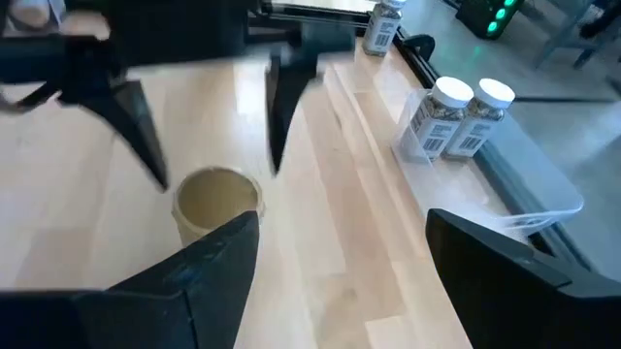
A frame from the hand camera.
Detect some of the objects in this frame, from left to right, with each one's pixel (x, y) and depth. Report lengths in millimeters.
1. black device: [87, 72]; 159 mm
2. beige cup: [209, 198]; 229 mm
3. spice jar: [440, 114]; 369 mm
4. spice jar: [491, 100]; 373 mm
5. clear plastic bin: [509, 186]; 409 mm

